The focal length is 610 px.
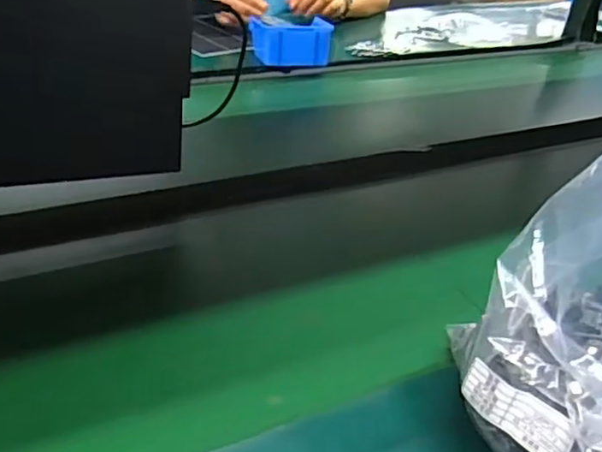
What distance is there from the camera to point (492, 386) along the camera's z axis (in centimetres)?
37.8

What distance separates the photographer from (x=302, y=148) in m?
1.362

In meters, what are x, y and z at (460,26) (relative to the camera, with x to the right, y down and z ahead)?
(0.362, -0.453, 1.398)

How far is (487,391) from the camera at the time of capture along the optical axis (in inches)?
14.95

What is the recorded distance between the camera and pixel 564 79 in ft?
4.776

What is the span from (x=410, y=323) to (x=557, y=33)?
1097 millimetres

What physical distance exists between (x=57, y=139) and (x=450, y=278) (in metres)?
0.419

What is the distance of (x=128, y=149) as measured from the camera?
0.658 m

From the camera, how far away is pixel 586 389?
1.166 ft

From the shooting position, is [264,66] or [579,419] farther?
[264,66]

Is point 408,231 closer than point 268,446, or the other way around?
point 268,446

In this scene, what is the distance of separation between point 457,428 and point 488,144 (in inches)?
22.61

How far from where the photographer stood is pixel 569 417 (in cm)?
35.0

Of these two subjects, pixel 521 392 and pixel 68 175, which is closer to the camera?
pixel 521 392

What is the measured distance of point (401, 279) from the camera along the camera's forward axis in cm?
60.9

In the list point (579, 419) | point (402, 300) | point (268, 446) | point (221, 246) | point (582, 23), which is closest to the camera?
point (579, 419)

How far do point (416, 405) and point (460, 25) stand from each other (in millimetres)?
1149

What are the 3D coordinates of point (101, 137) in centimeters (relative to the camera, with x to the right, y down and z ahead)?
(-21.3, -9.4, 63.7)

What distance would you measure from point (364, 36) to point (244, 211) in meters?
0.923

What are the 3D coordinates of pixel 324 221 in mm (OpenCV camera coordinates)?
(27, -6, 722)

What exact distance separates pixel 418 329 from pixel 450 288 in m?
0.060

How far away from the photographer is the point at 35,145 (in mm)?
603

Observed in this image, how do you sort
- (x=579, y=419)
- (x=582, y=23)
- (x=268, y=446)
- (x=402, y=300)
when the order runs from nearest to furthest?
(x=579, y=419) < (x=268, y=446) < (x=402, y=300) < (x=582, y=23)
